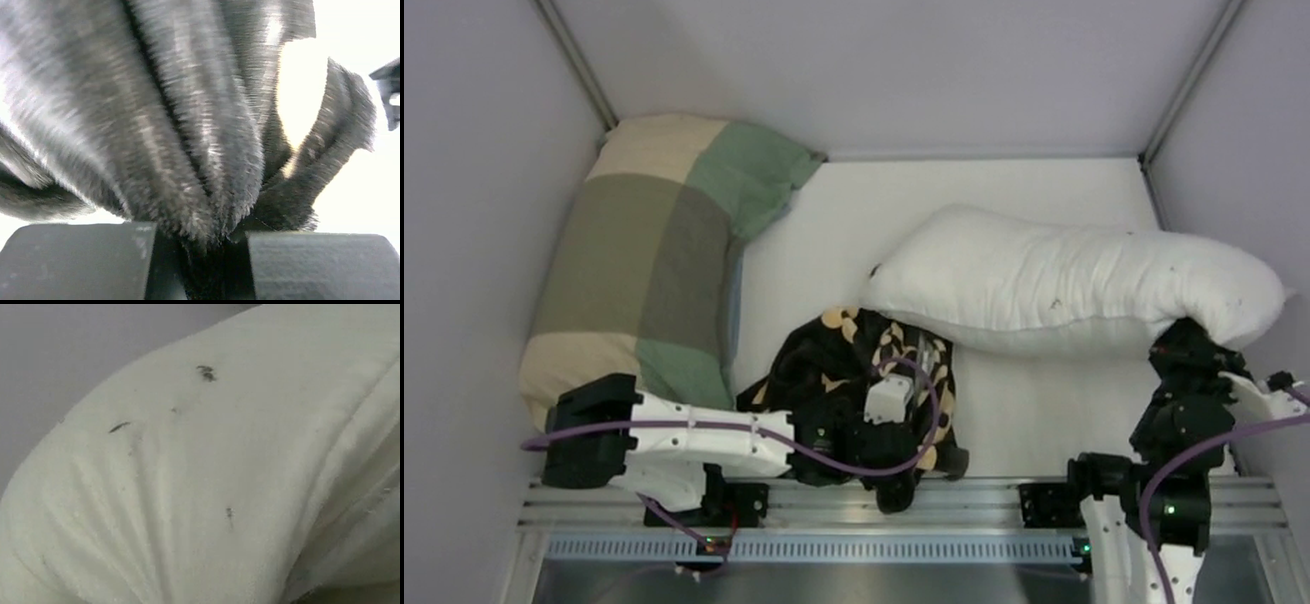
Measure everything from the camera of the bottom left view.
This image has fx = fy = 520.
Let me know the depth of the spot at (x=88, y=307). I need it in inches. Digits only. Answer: 26
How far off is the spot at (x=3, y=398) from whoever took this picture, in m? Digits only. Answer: 0.66
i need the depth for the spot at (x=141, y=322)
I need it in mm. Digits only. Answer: 693
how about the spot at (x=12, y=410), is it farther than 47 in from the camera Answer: Nope.
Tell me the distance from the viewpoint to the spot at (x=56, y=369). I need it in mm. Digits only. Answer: 673
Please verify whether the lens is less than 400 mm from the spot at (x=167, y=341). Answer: Nope.
